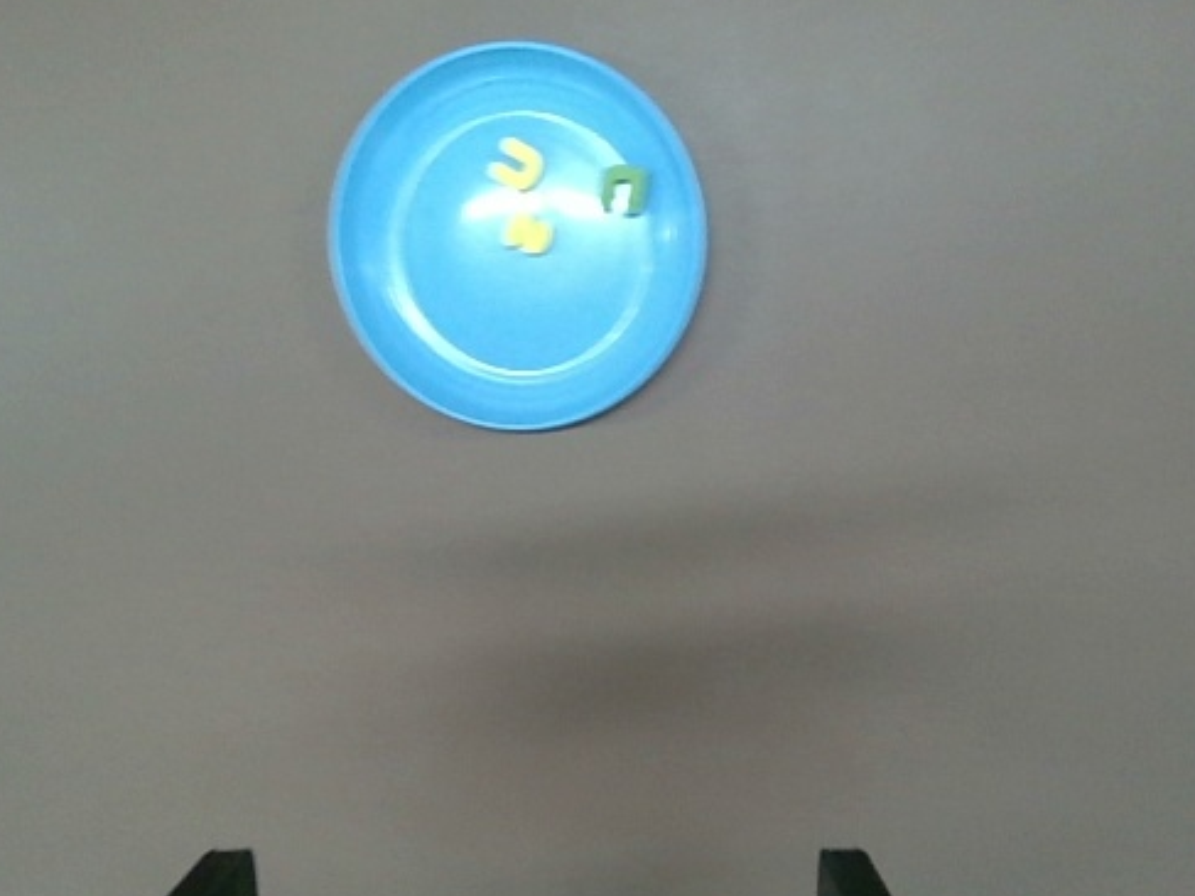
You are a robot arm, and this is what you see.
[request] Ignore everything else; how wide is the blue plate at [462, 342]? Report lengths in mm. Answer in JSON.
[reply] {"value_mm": 198}
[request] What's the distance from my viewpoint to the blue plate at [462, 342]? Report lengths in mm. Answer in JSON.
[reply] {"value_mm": 527}
